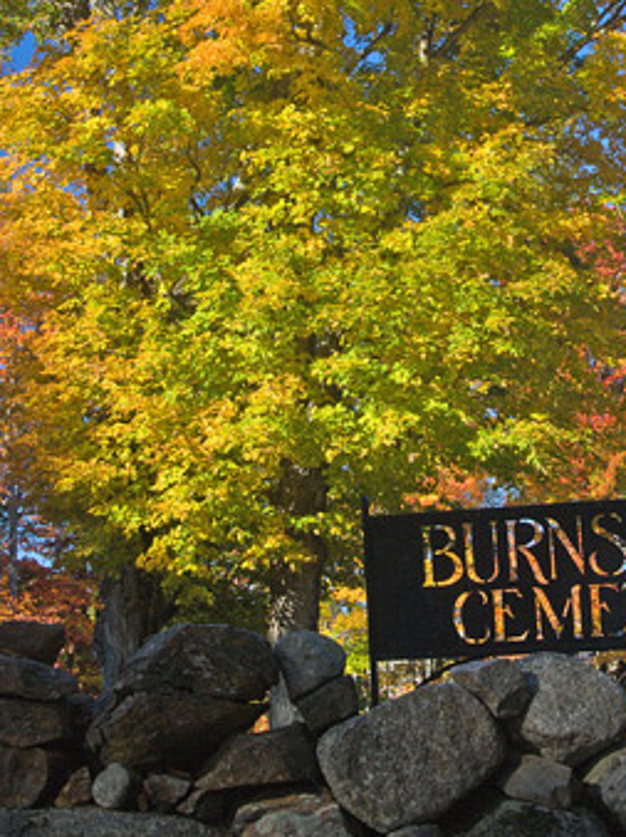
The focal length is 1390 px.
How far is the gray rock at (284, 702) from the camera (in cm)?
896.1
